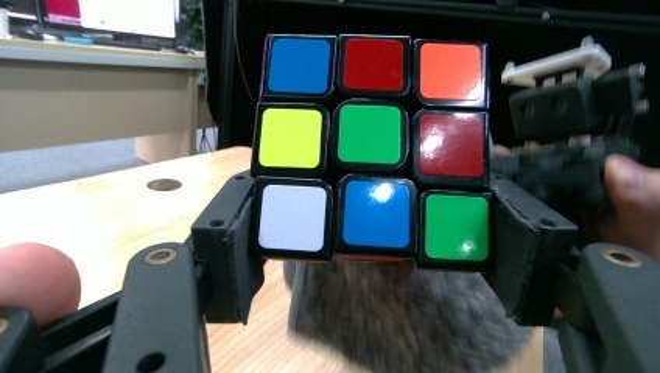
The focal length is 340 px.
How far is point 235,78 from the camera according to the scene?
4.951ft

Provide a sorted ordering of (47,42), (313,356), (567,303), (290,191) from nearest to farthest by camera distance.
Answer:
1. (567,303)
2. (290,191)
3. (313,356)
4. (47,42)

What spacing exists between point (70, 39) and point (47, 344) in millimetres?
1861

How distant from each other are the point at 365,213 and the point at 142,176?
533 millimetres

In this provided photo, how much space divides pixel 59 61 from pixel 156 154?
0.77 metres

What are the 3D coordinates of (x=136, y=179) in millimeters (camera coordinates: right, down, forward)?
(-293, -11, 510)

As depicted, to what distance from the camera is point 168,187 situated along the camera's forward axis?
50.6 centimetres

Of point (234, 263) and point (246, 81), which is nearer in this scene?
point (234, 263)

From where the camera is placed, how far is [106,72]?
1474 millimetres

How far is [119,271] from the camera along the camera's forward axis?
1.060 feet

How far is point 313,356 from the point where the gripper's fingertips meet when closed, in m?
0.20

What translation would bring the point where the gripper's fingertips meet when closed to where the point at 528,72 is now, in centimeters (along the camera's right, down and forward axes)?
(11.4, -7.9, 9.5)

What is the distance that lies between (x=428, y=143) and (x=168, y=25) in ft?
7.48

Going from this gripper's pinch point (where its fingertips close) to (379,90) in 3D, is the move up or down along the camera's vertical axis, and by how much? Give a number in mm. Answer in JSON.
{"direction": "up", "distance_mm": 34}

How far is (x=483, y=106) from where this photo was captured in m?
0.09

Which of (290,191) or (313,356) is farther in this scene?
(313,356)

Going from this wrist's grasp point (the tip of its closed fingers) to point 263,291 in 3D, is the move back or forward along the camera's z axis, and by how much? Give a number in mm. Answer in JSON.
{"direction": "forward", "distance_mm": 218}

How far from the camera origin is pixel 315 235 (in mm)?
86

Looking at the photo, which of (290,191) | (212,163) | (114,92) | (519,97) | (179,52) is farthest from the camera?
(179,52)

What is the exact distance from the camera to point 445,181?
0.09 meters

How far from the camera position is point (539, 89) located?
0.679 ft

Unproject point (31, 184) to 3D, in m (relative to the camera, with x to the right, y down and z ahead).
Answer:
(-1.497, -0.012, 1.685)

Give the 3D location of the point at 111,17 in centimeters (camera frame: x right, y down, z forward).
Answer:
(-110.6, -85.6, 169.6)

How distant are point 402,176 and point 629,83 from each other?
171 millimetres

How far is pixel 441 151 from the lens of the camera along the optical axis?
0.09 metres

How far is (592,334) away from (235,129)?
1629 mm

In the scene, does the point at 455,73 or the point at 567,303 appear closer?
the point at 567,303
